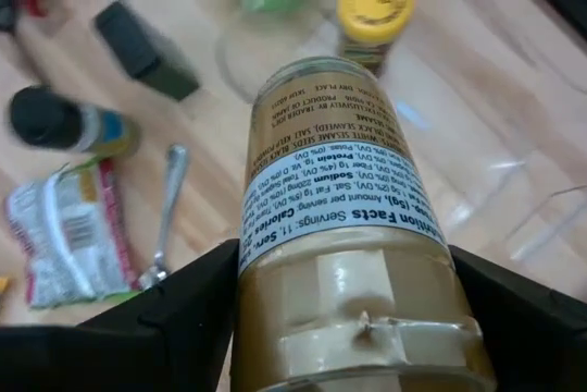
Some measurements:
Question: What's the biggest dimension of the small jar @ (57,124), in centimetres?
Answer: From one end to the other, the small jar @ (57,124) is roughly 10.6 centimeters.

